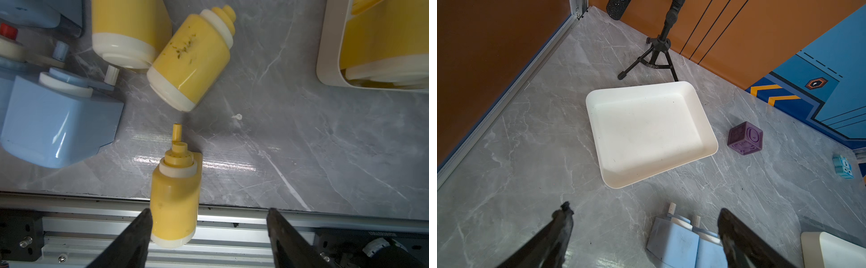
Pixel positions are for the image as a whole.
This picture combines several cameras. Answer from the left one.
How far are the yellow pencil sharpener at (174, 199) and the desk at (301, 139) from each other? Tell me briefly.
Best guess: 18.5 cm.
How broad is the yellow pencil sharpener at (174, 199)? Tell me briefly.
Just about 4.3 cm.
I want the one farther from the camera, the desk at (301, 139) or the yellow pencil sharpener at (174, 199). Tell me briefly.
The desk, by depth.
